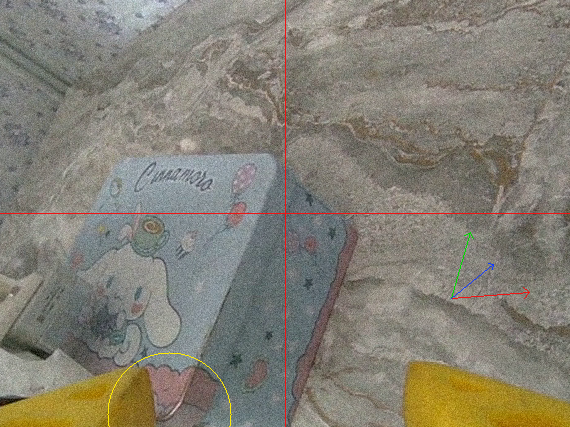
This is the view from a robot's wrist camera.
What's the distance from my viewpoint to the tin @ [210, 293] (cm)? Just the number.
21.4
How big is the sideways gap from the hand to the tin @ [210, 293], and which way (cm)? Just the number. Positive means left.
3.0
